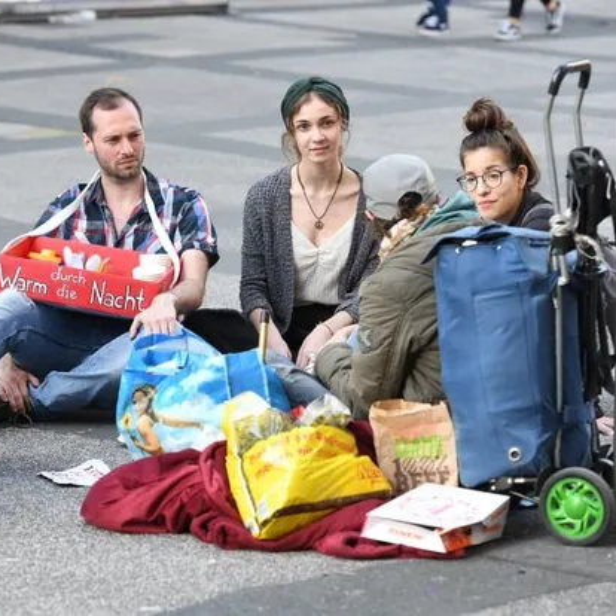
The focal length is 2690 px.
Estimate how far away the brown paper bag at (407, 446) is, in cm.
738.4
